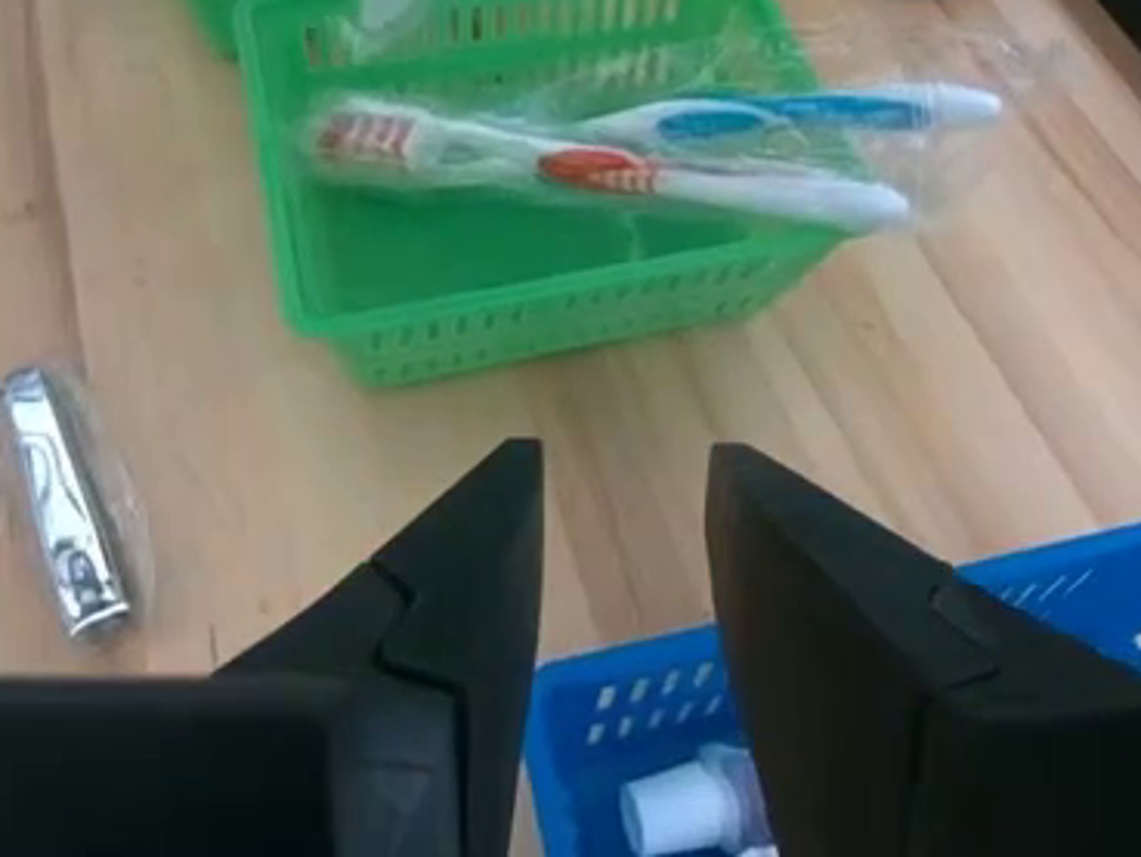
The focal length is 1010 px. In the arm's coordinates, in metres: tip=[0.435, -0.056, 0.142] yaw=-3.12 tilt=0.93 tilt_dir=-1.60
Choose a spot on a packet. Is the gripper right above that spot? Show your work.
Packet: pixel (63, 530)
Going straight down, the gripper lands at: (570, 678)
Error right in the image ≈ -0.120 m
Error up in the image ≈ 0.042 m
Image right, in the arm's axes = (cos(yaw), sin(yaw)) = (cos(-3.12), sin(-3.12)) = (-1.000, -0.022)
Image up, in the arm's axes = (-sin(yaw), cos(yaw)) = (0.022, -1.000)
Move = error right × image right + error up × image up = -0.120 × (-1.000, -0.022) + 0.042 × (0.022, -1.000) = (0.121, -0.039) m
New position = tip + move = (0.435, -0.056) + (0.121, -0.039) = (0.556, -0.095) m
Length of the move = √(0.121² + (-0.039)²) = 0.127 m
Lined up (within 0.02 m)? 0.127 ≥ 0.02, so no
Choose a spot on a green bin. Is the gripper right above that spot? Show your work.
Green bin: pixel (493, 317)
Going straight down, the gripper lands at: (570, 678)
Error right in the image ≈ -0.017 m
Error up in the image ≈ 0.085 m
Image right, in the arm's axes = (cos(yaw), sin(yaw)) = (cos(-3.12), sin(-3.12)) = (-1.000, -0.022)
Image up, in the arm's axes = (-sin(yaw), cos(yaw)) = (0.022, -1.000)
Move = error right × image right + error up × image up = -0.017 × (-1.000, -0.022) + 0.085 × (0.022, -1.000) = (0.019, -0.085) m
New position = tip + move = (0.435, -0.056) + (0.019, -0.085) = (0.454, -0.141) m
Length of the move = √(0.019² + (-0.085)²) = 0.087 m
Lined up (within 0.02 m)? 0.087 ≥ 0.02, so no
